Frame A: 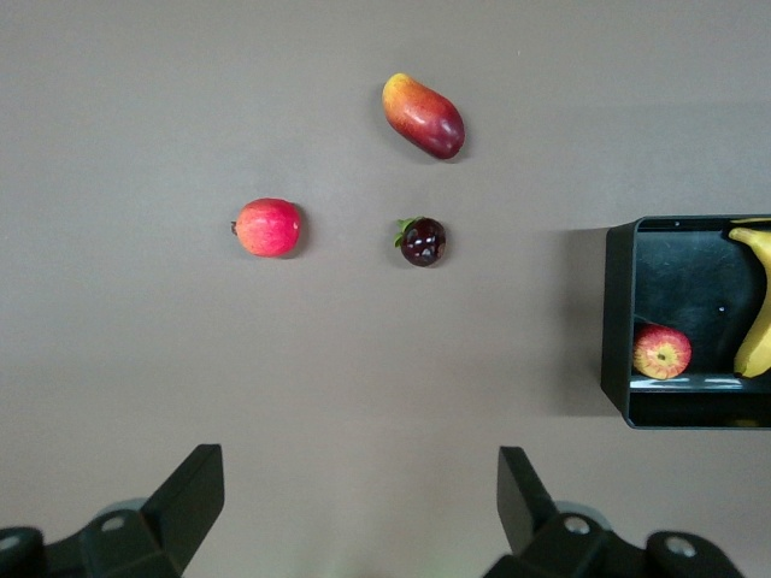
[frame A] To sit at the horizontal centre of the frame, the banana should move left.
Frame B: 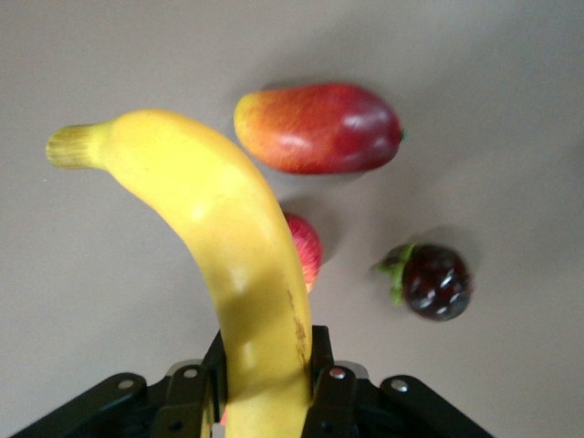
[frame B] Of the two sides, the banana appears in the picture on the left.
